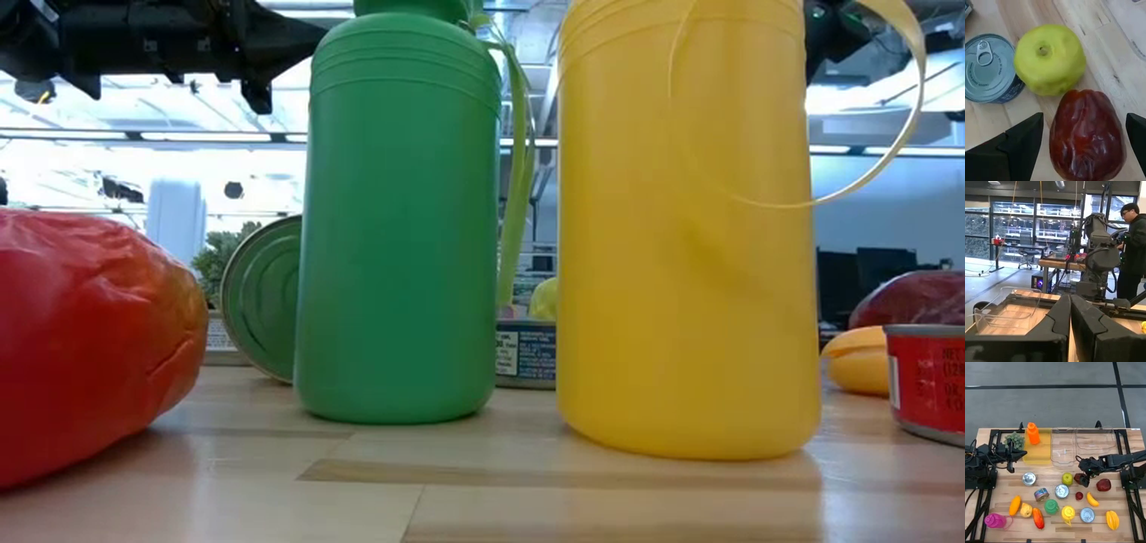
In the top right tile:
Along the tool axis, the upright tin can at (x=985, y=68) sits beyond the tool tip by 10.1 cm.
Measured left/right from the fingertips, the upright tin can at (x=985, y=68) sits 11.4 cm left.
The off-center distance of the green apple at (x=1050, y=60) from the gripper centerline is 2.9 cm left.
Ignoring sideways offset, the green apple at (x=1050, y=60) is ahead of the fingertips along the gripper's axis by 5.5 cm.
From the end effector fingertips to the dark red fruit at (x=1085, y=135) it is 2.1 cm.
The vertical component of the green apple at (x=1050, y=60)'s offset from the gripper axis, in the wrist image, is 3.0 cm up.
